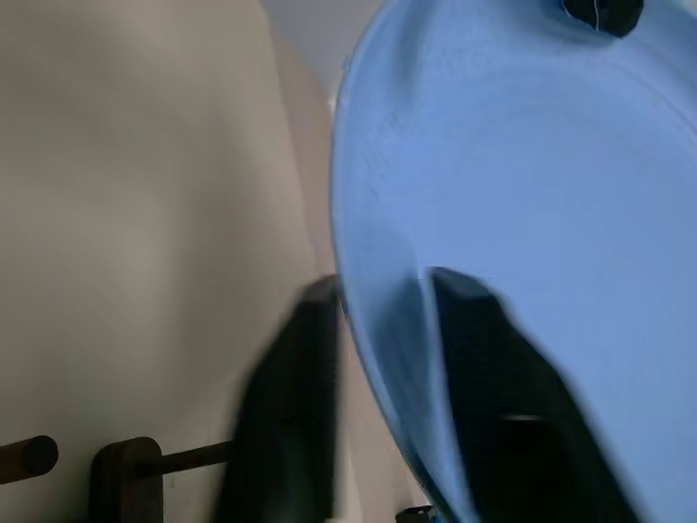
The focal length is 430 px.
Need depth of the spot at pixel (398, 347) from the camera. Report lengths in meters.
0.09 m

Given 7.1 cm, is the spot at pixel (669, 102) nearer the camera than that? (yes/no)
no

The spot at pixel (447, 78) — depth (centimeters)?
12 cm

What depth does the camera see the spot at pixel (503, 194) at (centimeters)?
13 cm

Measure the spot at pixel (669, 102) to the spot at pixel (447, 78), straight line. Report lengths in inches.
4 in

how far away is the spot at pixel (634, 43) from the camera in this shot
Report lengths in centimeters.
15 cm

